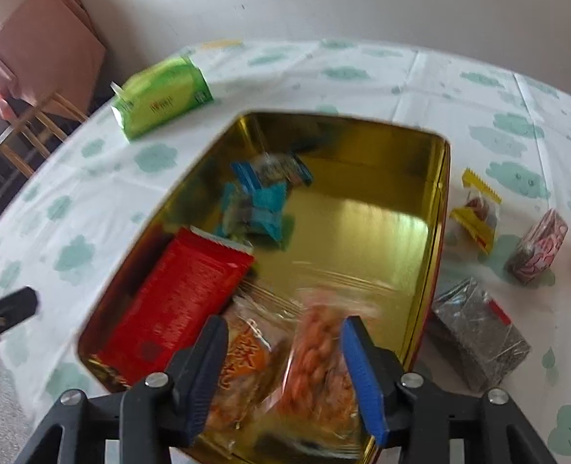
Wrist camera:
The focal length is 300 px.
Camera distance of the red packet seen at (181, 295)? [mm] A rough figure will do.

~172 mm.

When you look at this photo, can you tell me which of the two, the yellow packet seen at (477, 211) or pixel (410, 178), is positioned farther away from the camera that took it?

Pixel (410, 178).

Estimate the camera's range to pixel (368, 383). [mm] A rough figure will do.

~79 mm.

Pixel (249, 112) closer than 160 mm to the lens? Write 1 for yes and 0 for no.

0

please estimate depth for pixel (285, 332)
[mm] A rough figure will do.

~162 mm.

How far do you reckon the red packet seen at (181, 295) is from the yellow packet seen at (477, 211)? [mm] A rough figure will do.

~202 mm.

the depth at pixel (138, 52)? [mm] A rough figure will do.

~1582 mm.

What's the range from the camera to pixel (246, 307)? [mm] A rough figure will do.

~174 mm.

